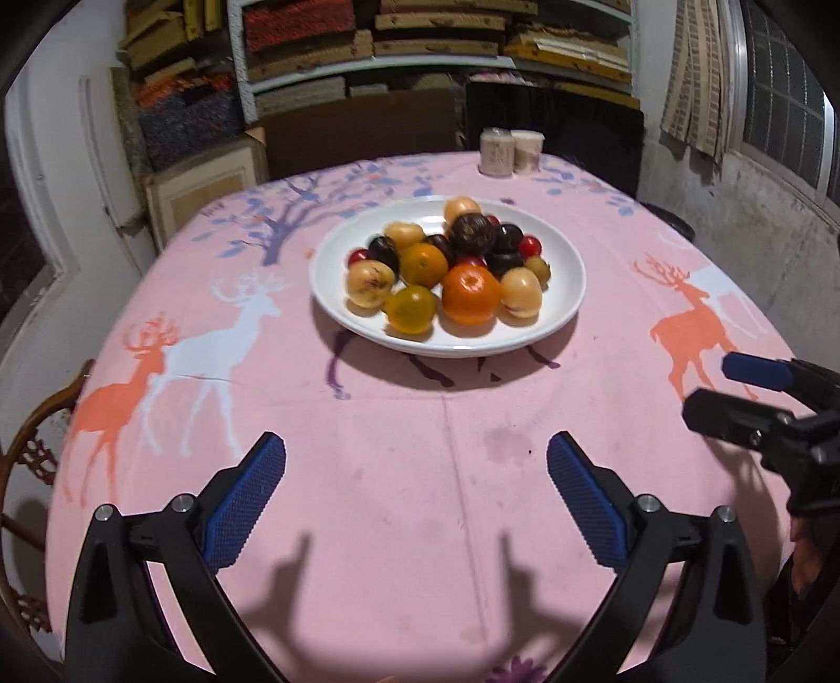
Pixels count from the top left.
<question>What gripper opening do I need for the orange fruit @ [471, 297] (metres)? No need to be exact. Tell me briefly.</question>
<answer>To fit around the orange fruit @ [471, 297], the fingers should spread 0.05 metres.</answer>
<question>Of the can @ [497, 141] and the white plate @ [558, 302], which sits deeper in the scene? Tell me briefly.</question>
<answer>For the can @ [497, 141] versus the white plate @ [558, 302], the deeper object is the can.</answer>
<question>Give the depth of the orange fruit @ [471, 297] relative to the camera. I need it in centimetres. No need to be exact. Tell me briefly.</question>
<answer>The distance from the camera to the orange fruit @ [471, 297] is 23 centimetres.</answer>
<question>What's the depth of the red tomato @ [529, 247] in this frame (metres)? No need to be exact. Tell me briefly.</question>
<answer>From the lens, the red tomato @ [529, 247] is about 0.30 metres away.</answer>
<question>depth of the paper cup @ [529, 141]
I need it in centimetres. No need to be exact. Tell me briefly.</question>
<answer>In camera coordinates, the paper cup @ [529, 141] has a depth of 50 centimetres.</answer>
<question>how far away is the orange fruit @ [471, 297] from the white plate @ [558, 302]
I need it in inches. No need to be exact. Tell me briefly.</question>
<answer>From the white plate @ [558, 302] to the orange fruit @ [471, 297] it is 4 inches.</answer>
